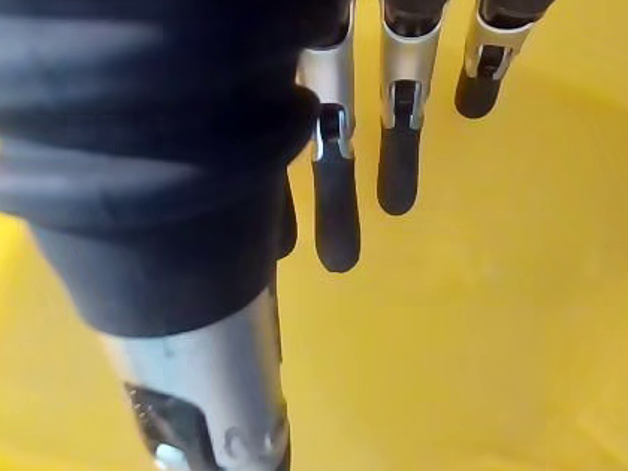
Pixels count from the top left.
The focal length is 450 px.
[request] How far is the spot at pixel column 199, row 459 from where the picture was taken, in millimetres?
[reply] 67 mm
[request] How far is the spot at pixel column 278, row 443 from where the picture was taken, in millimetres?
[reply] 74 mm
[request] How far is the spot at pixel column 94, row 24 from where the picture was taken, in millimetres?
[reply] 42 mm
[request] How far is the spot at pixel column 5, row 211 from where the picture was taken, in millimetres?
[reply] 49 mm
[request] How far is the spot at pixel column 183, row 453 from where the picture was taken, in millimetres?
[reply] 66 mm
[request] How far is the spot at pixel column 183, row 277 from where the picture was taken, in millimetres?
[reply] 53 mm
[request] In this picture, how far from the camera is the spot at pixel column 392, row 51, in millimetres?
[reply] 120 mm
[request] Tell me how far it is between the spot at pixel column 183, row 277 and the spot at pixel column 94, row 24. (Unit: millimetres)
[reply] 27 mm
